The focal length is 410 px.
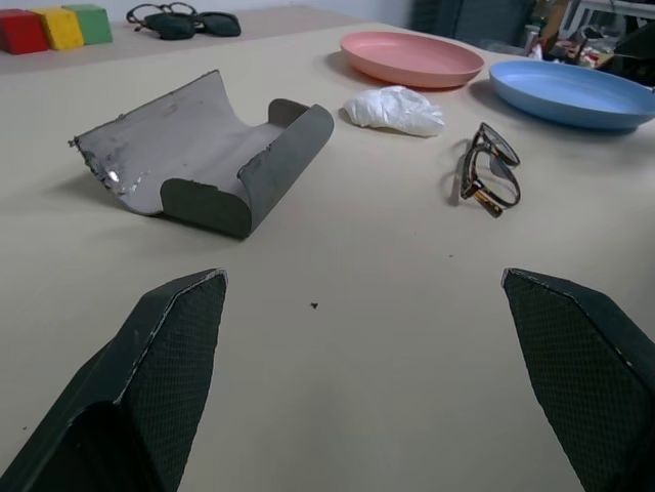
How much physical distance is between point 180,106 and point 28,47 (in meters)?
0.345

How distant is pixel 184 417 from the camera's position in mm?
74

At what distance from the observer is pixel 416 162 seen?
0.329 metres

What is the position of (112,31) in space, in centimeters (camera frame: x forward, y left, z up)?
(59.7, 32.2, 32.6)

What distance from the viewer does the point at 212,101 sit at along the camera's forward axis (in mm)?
323

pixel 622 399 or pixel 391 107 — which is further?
pixel 391 107

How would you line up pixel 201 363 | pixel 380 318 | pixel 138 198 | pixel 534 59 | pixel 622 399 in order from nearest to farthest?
pixel 622 399 < pixel 201 363 < pixel 380 318 < pixel 138 198 < pixel 534 59

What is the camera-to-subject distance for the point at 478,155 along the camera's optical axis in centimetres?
35.0

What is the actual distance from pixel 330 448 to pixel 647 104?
0.560 metres

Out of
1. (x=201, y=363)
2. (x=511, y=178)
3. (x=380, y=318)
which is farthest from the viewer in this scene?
(x=511, y=178)

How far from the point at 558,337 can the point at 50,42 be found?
2.079ft

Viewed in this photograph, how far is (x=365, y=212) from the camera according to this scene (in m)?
0.264

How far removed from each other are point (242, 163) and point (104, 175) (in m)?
0.091

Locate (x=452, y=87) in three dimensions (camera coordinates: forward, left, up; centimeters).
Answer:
(50.6, -15.8, 20.3)

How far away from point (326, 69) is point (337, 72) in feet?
0.056

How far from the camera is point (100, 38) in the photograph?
536 mm

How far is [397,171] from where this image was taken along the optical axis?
1.027 feet

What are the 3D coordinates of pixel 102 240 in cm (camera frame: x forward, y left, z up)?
(21.8, 12.2, 0.5)

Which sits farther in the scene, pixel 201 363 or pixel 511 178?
pixel 511 178

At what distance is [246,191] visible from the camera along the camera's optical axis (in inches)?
8.37

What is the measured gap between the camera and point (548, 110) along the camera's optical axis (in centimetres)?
42.0

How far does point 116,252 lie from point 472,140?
0.314 m
